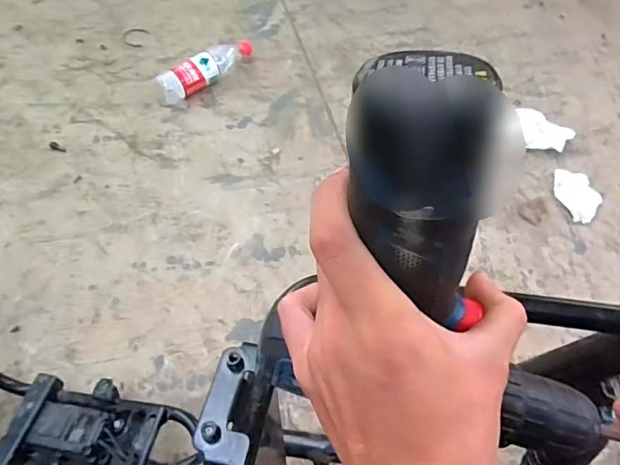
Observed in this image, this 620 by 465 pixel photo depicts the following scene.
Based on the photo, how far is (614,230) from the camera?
89.8 cm

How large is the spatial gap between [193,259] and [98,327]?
7.03 inches

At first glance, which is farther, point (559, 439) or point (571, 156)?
point (571, 156)

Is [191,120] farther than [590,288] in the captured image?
Yes

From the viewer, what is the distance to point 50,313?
77.7 cm

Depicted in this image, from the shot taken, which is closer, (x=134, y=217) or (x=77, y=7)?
(x=134, y=217)

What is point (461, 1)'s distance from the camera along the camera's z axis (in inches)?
48.87

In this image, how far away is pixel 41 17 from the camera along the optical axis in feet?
3.784

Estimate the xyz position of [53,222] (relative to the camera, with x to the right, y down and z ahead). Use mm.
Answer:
(-450, -18, 878)

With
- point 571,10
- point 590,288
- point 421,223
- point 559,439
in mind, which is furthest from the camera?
point 571,10

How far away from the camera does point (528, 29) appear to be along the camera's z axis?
119.5 cm

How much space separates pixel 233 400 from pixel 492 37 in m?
1.153

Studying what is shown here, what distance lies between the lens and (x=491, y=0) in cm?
125.2

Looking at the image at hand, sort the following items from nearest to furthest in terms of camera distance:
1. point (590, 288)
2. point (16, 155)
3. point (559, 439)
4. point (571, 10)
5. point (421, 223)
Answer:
point (421, 223) < point (559, 439) < point (590, 288) < point (16, 155) < point (571, 10)

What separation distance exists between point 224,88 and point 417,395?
965 millimetres

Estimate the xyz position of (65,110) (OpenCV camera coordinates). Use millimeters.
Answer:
(-496, -248, 1018)

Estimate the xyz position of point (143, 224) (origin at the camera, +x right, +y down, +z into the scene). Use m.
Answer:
(-0.291, -0.014, 0.877)

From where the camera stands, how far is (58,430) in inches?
25.04

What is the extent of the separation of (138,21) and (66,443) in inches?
36.17

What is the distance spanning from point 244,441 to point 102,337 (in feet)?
1.856

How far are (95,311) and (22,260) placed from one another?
0.552 ft

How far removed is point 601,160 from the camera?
3.226 ft

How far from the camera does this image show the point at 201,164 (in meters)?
0.948
